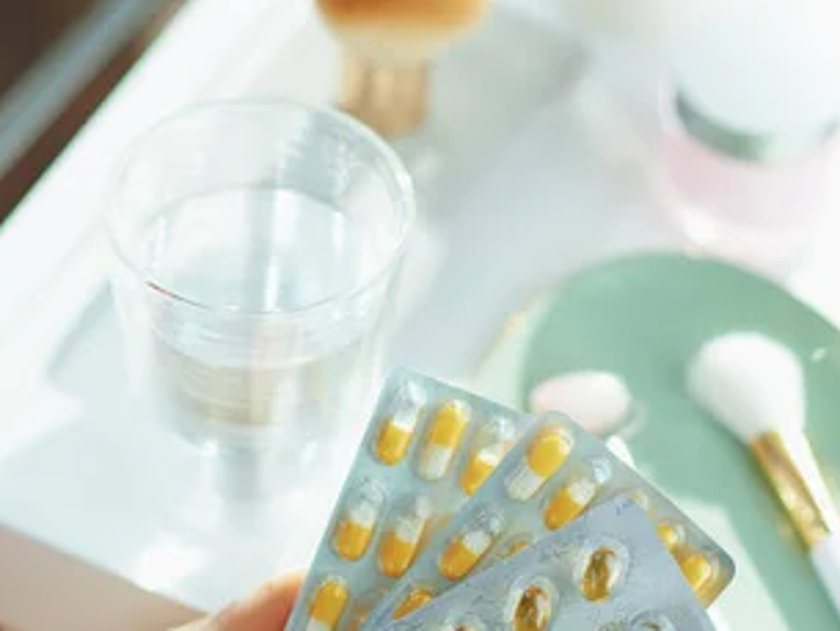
Operator: Give the 3D distance separating the makeup brush at pixel <811, 508> and the clear drinking glass at pixel <257, 282>.
A) 0.311 m
B) 0.168 m
Robot: B) 0.168 m
Operator: How much distance separates the camera from the clear drinking glass at pixel <257, 282>?
A) 1.492 m
B) 4.503 m
C) 0.859 m
D) 2.592 m
Robot: C) 0.859 m
Operator: Which has more distance from the camera: the surface at <455, 475> or the surface at <612, 133>?
A) the surface at <455, 475>
B) the surface at <612, 133>
Robot: B) the surface at <612, 133>
Operator: Along the viewing direction, how far away is the makeup brush at pixel <811, 508>?
A) 0.843 m
B) 0.205 m
C) 0.101 m
D) 0.416 m
Robot: A) 0.843 m
Operator: Quick one: depth of the surface at <535, 205>?
A) 3.540 m
B) 0.938 m
C) 1.822 m
D) 0.483 m
Robot: B) 0.938 m
Operator: I want to know how far the surface at <488, 458> is from the camera.
A) 0.254 m
B) 0.444 m
C) 0.777 m
Robot: C) 0.777 m
Operator: Judging from the image, how far is the surface at <612, 133> from the surface at <488, 458>?
A) 0.420 m
B) 0.107 m
C) 0.054 m
D) 0.212 m
Robot: D) 0.212 m
